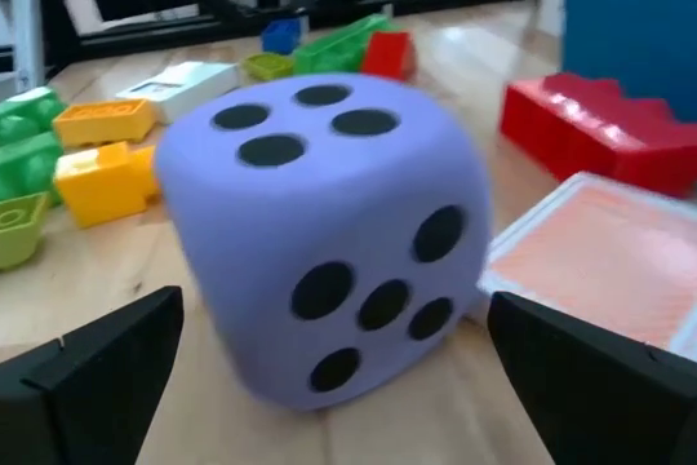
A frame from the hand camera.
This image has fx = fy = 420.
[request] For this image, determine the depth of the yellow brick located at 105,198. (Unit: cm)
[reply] 22.5 centimetres
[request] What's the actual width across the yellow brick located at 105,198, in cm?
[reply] 3.8 centimetres
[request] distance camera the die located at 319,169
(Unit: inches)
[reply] 3.4 inches
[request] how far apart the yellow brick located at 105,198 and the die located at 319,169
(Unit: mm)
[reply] 175 millimetres
